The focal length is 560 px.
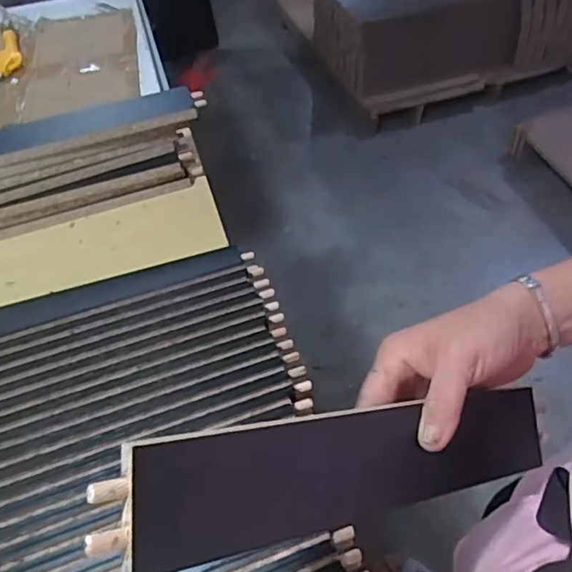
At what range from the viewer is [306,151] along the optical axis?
208.5 cm

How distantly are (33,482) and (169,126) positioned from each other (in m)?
0.416

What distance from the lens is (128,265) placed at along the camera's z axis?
0.679m

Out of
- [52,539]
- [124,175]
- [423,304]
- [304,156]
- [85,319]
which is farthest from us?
[304,156]

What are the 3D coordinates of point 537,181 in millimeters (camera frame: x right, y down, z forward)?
(852, -357, 1829)

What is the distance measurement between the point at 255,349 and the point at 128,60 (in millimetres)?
688

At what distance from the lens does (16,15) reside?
1.095 meters

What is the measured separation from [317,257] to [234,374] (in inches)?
53.04

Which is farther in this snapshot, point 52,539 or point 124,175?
point 124,175

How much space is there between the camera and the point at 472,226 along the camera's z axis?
1.768m

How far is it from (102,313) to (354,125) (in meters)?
1.769

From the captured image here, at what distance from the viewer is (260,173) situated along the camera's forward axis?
201.9cm

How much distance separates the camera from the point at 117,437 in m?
0.476

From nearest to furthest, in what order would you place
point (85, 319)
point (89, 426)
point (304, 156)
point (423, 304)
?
1. point (89, 426)
2. point (85, 319)
3. point (423, 304)
4. point (304, 156)

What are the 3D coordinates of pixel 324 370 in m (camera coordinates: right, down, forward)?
(0.109, 0.230, 1.585)

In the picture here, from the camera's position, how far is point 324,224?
1.872 metres

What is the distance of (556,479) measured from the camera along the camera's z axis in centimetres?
33.0

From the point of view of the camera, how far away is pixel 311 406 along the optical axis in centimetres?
49.4

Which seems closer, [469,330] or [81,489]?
[469,330]

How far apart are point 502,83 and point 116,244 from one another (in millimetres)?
1987

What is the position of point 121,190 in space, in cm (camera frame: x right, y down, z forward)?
(-20.5, -12.2, 70.1)

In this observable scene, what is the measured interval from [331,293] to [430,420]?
56.38 inches

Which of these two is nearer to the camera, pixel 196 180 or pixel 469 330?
pixel 469 330
